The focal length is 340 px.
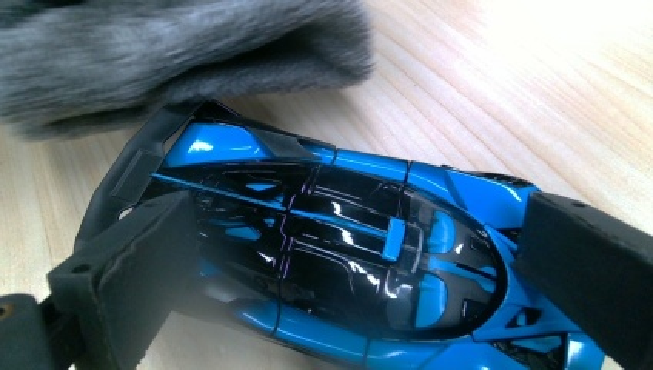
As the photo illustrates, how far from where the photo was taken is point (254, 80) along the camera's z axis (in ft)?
0.378

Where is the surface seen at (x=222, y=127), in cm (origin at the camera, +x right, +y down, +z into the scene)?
(-3.5, -1.9, 11.3)

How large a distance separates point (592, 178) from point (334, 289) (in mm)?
112

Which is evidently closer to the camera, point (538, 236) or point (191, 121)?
point (538, 236)

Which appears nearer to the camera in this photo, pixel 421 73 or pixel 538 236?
pixel 538 236

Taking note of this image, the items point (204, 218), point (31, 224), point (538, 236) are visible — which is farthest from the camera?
point (31, 224)

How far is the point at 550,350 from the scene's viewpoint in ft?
0.272

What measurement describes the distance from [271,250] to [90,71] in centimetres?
7.6

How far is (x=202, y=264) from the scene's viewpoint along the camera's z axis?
87mm

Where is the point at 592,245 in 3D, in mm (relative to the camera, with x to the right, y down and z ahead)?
(51, 12, 64)

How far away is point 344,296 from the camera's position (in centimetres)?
8.5

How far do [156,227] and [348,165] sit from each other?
60 millimetres

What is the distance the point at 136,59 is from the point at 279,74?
4.4 cm

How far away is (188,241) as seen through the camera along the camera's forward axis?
80 millimetres

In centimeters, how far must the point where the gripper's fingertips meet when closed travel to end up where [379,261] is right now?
3.1

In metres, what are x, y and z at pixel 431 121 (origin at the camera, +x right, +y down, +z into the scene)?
(0.046, -0.028, 0.146)

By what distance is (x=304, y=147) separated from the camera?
0.111 metres

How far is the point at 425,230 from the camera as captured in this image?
95mm

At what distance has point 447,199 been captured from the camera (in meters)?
0.102

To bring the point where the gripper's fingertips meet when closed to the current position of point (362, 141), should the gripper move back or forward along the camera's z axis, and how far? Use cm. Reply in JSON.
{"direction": "forward", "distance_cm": 3.1}

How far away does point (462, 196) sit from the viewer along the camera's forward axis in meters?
0.102

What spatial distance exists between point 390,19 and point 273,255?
0.150 meters

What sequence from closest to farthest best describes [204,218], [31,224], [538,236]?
[538,236] < [204,218] < [31,224]

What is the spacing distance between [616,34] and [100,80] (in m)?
0.224

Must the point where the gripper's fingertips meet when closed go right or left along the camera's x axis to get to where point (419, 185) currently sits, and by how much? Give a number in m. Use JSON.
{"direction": "right", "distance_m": 0.020}

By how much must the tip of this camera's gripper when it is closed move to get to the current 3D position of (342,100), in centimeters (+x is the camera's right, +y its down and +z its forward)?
(-0.1, -4.5, 4.2)

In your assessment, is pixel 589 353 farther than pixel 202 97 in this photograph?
No
